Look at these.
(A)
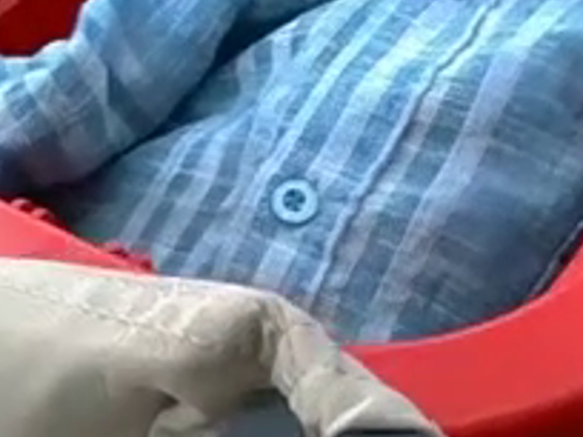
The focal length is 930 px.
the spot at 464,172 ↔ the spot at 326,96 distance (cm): 5.2
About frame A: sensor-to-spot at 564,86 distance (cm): 29.1
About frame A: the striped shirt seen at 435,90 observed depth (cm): 29.3
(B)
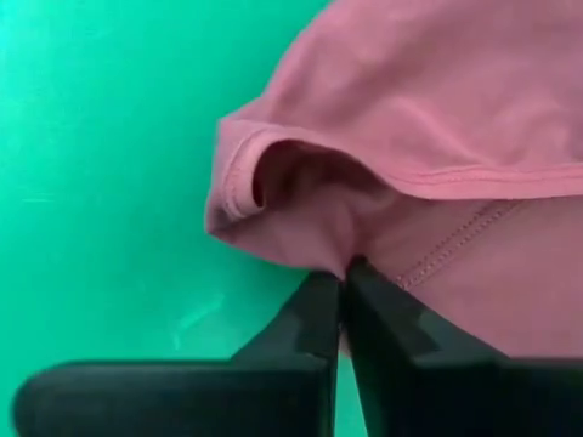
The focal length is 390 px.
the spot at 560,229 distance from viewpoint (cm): 10.1
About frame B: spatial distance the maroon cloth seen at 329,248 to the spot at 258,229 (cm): 1.8
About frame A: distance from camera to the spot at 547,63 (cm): 29.1
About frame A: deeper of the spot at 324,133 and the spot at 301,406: spot at 324,133
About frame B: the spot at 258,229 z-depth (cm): 9.8
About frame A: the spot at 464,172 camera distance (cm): 28.5
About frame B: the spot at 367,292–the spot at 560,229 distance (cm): 5.8
